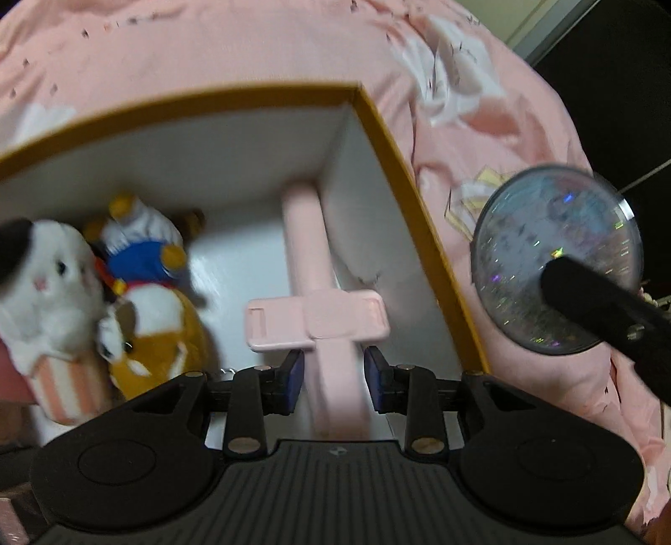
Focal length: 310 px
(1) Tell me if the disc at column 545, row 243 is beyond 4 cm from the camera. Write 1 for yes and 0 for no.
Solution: 1
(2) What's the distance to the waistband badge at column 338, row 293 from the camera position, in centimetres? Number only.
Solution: No waistband badge in this image
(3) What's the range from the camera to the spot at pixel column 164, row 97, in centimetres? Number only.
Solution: 10.1
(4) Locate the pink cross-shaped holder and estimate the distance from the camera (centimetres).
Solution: column 323, row 310, 14.0 cm
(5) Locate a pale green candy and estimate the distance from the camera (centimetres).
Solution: No pale green candy in view
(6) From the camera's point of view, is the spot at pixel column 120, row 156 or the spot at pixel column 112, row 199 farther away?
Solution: spot at pixel column 112, row 199
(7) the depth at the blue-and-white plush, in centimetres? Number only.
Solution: 14.3
